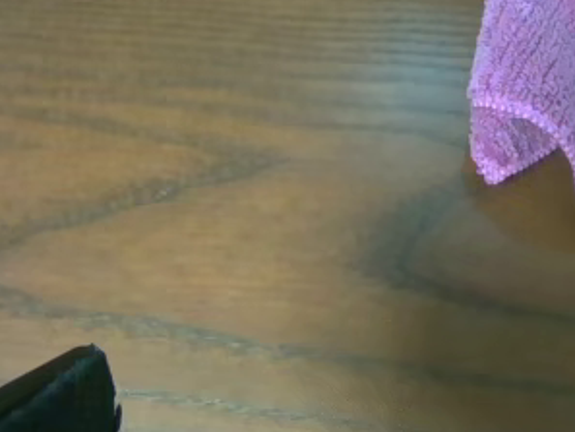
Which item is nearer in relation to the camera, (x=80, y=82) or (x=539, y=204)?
(x=539, y=204)

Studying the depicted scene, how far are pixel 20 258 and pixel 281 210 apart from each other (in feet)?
0.289

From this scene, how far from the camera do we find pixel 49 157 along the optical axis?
0.794 feet

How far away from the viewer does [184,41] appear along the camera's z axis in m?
0.248

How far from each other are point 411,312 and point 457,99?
0.079 metres

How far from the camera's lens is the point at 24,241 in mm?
234

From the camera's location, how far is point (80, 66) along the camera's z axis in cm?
25.2

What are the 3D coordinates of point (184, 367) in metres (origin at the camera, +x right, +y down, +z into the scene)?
(-0.030, 0.047, 0.210)

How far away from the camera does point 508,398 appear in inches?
7.43

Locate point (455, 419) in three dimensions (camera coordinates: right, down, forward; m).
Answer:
(0.051, 0.062, 0.190)

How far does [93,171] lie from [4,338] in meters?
0.060

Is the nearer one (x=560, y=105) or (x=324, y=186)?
(x=560, y=105)

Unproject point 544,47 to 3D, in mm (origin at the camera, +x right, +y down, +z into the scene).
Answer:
(83, -54, 190)

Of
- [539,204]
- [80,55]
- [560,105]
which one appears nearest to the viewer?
[560,105]

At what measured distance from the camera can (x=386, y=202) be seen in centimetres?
21.5

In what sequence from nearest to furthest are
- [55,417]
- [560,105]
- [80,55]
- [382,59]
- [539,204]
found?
[55,417]
[560,105]
[539,204]
[382,59]
[80,55]

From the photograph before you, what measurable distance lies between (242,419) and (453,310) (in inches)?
2.86

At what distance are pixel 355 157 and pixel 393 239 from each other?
0.107ft

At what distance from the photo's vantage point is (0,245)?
0.235 m

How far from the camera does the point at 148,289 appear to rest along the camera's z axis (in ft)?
0.724

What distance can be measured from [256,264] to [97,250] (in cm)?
5.4

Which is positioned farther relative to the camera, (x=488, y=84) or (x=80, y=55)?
(x=80, y=55)

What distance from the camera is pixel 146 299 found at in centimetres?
21.9
